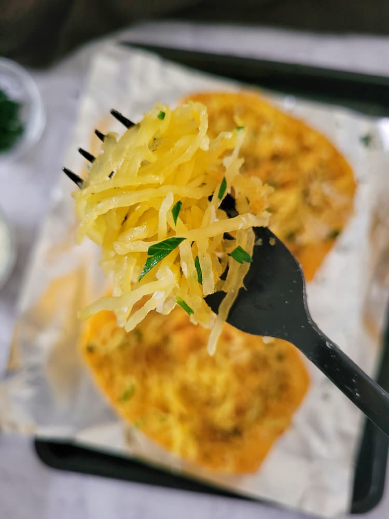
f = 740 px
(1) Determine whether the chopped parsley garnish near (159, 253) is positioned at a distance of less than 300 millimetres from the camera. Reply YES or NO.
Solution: YES
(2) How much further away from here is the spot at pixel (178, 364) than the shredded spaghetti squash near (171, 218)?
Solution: 92 millimetres
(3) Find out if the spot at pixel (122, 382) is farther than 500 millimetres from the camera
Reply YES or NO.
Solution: NO
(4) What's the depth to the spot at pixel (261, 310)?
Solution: 204 millimetres
